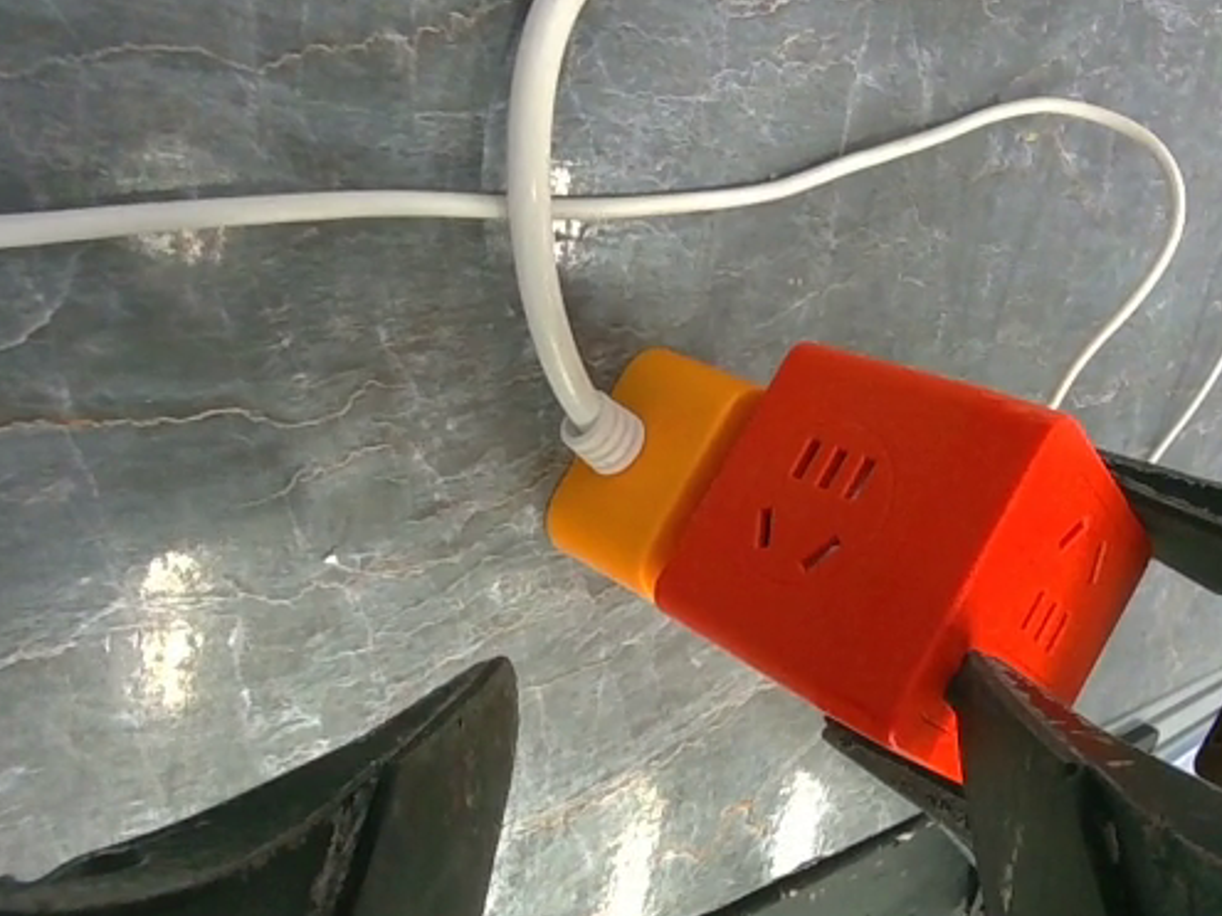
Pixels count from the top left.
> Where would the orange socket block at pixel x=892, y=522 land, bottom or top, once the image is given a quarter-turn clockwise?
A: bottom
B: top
A
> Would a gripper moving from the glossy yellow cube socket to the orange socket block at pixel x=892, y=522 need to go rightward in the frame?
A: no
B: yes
B
